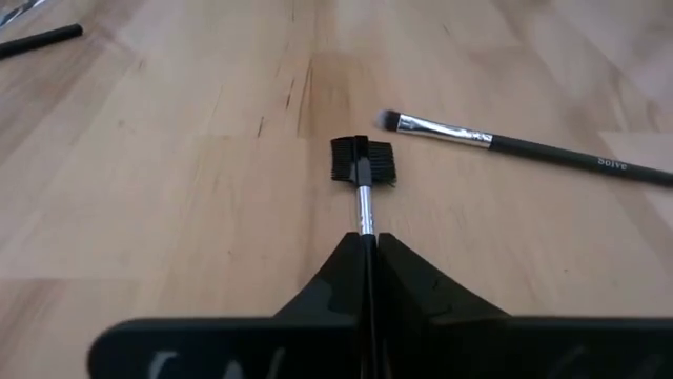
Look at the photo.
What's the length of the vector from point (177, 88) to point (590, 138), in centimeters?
roughly 14.3 cm
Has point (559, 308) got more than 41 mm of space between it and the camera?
Yes.
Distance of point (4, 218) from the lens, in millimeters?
Estimated at 84 mm.
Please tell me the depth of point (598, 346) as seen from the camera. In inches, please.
Depth: 1.1 in.
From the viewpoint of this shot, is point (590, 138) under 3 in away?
No.
